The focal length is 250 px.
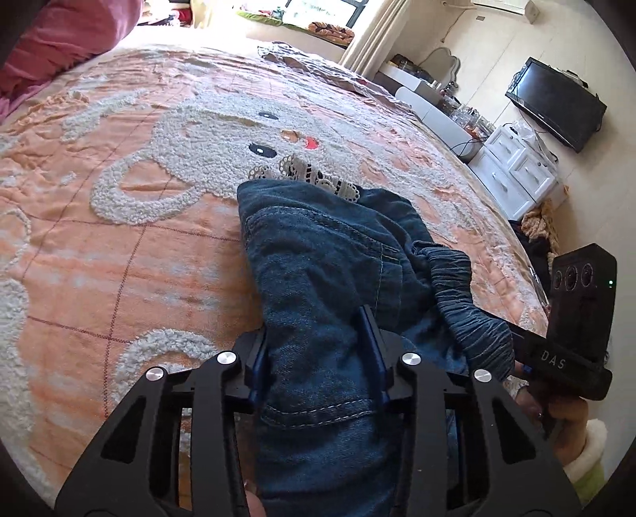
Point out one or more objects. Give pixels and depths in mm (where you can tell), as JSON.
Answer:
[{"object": "elastic waistband", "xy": [469, 302]}, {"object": "patterned cloth", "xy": [318, 64]}, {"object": "orange bedspread", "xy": [119, 239], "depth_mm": 115}, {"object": "black TV", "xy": [557, 103]}, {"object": "white dresser", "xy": [517, 171], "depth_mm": 998}]

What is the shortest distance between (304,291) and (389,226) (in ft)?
0.298

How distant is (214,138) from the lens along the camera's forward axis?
219mm

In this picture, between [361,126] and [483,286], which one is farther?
[361,126]

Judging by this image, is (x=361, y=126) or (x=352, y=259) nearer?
(x=352, y=259)

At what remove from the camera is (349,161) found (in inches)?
11.80

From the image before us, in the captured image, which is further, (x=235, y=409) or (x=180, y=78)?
(x=180, y=78)

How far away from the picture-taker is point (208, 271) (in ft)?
0.429

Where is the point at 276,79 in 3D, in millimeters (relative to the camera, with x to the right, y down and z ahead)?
(-99, -417, 476)

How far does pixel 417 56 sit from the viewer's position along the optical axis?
6.703 ft

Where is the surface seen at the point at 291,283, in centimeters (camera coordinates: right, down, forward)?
(-1.1, 1.3, 10.2)

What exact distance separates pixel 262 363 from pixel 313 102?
0.502 metres

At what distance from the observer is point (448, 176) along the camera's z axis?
19.64 inches

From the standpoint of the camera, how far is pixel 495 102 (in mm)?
1351

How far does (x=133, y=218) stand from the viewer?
128 mm

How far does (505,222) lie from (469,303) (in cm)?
56.6

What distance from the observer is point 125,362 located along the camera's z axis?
3.05 inches

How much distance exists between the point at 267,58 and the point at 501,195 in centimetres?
137.9
